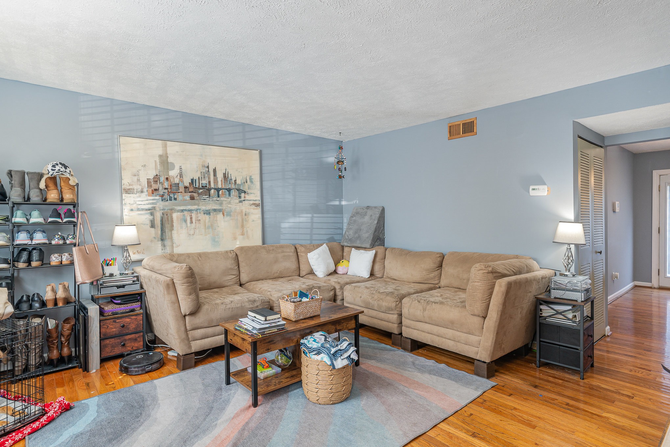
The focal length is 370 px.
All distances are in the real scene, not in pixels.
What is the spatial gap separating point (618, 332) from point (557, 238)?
162cm

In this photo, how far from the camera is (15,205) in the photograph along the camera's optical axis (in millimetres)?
3135

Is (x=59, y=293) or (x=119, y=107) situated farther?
(x=119, y=107)

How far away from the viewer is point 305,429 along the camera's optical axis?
7.18 ft

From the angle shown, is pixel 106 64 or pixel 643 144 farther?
pixel 643 144

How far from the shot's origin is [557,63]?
2846 mm

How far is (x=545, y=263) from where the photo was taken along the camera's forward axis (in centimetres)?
361

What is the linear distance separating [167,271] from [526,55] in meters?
3.30

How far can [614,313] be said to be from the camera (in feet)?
15.5

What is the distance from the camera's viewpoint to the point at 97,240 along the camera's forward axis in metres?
3.62

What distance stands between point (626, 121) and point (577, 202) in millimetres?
869

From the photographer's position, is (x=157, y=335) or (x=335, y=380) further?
(x=157, y=335)

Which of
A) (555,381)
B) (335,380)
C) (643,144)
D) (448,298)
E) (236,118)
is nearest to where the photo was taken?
(335,380)

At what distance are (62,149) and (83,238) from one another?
0.84 m

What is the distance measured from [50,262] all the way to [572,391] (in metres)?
4.20

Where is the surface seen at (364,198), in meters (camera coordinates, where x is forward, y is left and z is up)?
(5.50, -0.43, 0.37)

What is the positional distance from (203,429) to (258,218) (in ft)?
9.52

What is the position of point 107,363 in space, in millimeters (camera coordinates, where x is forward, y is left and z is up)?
(3225, 1972, -1216)

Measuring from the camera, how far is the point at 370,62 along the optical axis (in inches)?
111

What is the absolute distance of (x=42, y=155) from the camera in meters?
3.34

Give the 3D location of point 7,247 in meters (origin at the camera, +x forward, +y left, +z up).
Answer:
(3.00, 2.65, -0.19)

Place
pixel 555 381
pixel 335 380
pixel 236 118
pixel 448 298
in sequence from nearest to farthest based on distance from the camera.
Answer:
pixel 335 380 < pixel 555 381 < pixel 448 298 < pixel 236 118

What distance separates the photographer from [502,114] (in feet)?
12.8
